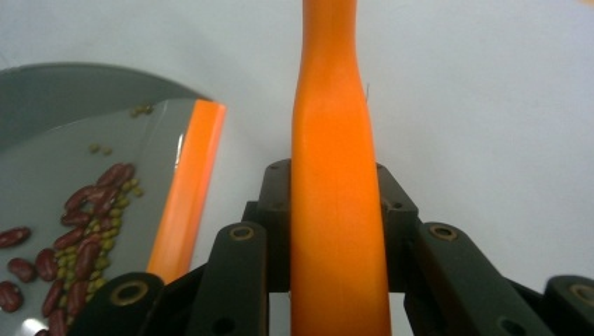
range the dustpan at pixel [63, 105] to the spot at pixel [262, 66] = 4.6 in
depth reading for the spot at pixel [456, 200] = 5.8 in
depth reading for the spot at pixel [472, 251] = 2.5 in
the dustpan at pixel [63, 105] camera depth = 6.7 in
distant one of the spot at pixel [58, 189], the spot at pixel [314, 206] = the spot at pixel [58, 189]
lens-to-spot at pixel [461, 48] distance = 7.4 in
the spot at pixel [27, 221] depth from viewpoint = 6.1 in
